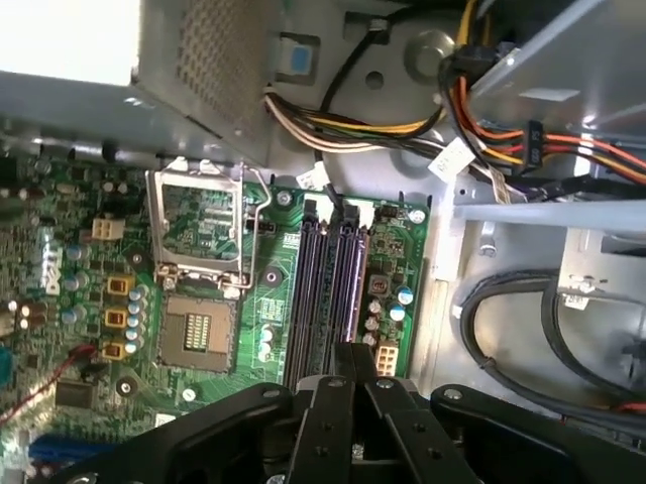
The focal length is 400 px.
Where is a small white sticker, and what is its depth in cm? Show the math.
Position in the image: (456, 156)
Endpoints: (441, 151), (461, 170)
Apparent size = sqrt((461 - 441)^2 + (170 - 151)^2) = 28 px
Actual size ≈ 1.3 cm
Distance = focal length * actual size / apparent size = 400 * 1.3 / 28 = 18.6 cm
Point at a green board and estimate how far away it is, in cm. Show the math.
Position in the image: (73, 192)
Endpoints: (45, 316), (286, 346)
Apparent size = sqrt((286 - 45)^2 + (346 - 316)^2) = 243 px
Actual size ≈ 13.7 cm
Distance = focal length * actual size / apparent size = 400 * 13.7 / 243 = 22.6 cm
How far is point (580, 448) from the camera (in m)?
0.083
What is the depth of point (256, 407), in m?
0.101
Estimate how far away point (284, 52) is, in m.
0.216
